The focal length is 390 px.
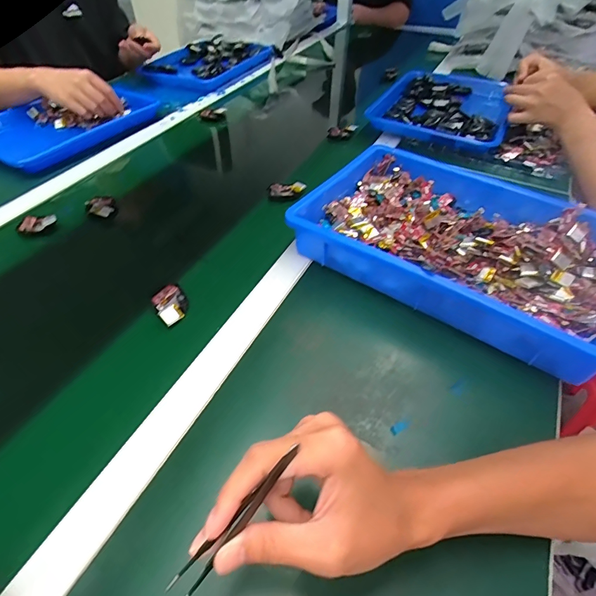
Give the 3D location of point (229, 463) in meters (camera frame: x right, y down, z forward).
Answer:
(-0.060, 0.144, 0.340)

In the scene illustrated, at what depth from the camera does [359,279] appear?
486 mm

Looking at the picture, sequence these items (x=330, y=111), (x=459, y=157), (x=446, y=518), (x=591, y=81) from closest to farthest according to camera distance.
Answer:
(x=446, y=518)
(x=459, y=157)
(x=591, y=81)
(x=330, y=111)

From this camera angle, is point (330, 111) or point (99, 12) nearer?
point (99, 12)

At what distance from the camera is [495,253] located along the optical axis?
1.600 feet

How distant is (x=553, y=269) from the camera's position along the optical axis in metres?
0.474

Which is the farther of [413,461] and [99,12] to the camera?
[99,12]

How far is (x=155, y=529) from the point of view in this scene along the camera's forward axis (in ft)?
0.988

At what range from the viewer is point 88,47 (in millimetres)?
1008

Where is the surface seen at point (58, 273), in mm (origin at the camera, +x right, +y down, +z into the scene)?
(-439, -44, 707)

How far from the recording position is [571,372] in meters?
0.381

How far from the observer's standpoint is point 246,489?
0.705 feet

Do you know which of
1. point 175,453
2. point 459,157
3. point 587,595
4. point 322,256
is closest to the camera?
point 175,453

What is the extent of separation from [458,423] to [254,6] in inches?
45.81

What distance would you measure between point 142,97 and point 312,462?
879 millimetres

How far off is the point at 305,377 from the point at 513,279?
28.1 centimetres

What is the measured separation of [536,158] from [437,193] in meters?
0.246

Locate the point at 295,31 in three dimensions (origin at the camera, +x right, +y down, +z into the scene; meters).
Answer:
(-0.009, -0.798, 1.184)

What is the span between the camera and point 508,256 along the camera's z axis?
18.99 inches

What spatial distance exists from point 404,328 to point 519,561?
0.224m

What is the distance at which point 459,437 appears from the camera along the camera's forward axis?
0.366 metres

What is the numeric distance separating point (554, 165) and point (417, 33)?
0.893 m

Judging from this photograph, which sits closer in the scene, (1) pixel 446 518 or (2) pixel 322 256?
(1) pixel 446 518
